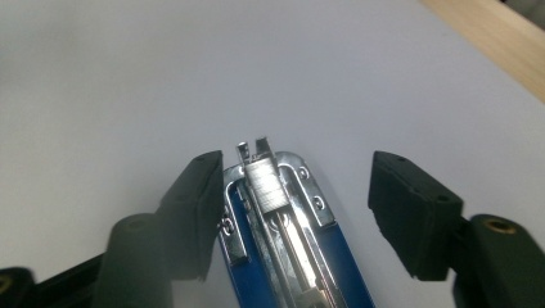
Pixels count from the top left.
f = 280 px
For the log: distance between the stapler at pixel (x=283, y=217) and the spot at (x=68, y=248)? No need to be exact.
11cm.
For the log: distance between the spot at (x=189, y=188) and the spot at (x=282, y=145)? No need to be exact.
10cm.
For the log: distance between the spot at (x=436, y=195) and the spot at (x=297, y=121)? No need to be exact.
12cm.
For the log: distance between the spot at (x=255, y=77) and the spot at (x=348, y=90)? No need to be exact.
7cm.
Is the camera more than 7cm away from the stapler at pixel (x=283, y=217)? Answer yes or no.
Yes.
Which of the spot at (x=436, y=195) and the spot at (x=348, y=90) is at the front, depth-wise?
The spot at (x=436, y=195).
